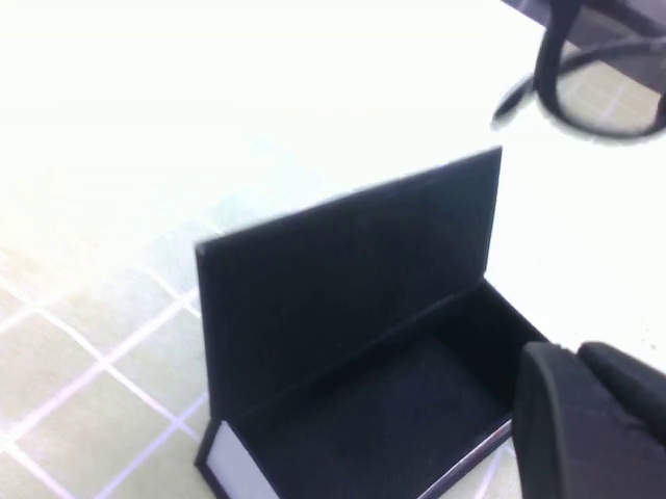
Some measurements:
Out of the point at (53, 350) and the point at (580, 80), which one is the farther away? The point at (580, 80).
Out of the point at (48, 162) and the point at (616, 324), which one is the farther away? The point at (616, 324).
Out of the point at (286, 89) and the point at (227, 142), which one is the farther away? The point at (286, 89).
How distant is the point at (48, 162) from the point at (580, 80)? 53.3cm.
